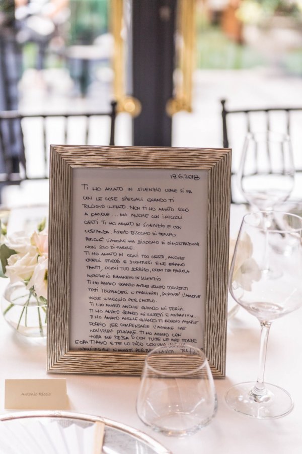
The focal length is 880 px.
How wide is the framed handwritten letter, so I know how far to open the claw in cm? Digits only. 22.5
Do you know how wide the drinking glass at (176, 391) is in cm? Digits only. 9.9
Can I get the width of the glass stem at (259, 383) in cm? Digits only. 0.7
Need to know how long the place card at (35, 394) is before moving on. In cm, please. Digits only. 7.3
